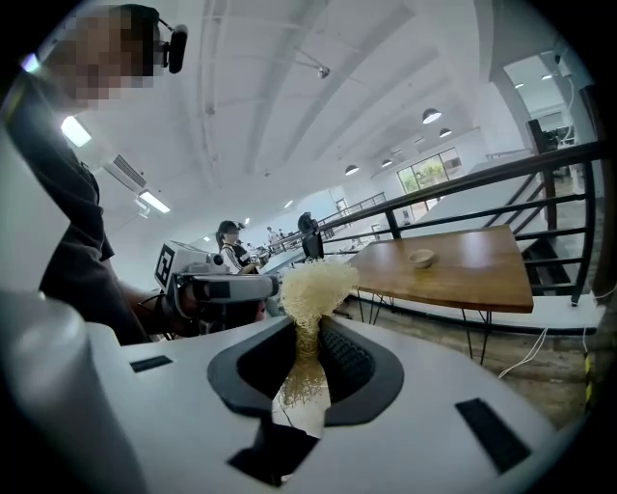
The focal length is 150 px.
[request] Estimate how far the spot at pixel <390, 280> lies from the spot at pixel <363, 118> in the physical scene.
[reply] About 5.31m
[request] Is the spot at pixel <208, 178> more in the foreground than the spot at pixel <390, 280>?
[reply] No
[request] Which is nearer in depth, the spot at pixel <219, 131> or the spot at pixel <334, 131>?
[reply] The spot at pixel <219, 131>
